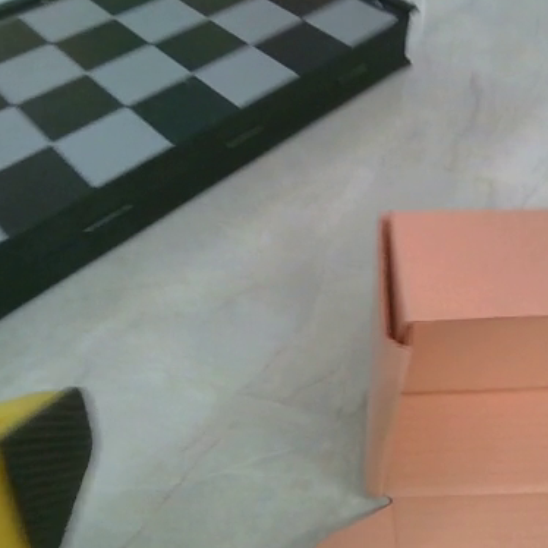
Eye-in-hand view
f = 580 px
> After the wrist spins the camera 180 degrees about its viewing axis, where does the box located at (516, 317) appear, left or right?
left
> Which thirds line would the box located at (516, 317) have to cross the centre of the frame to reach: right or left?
left
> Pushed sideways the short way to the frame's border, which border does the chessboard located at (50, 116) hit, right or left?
left
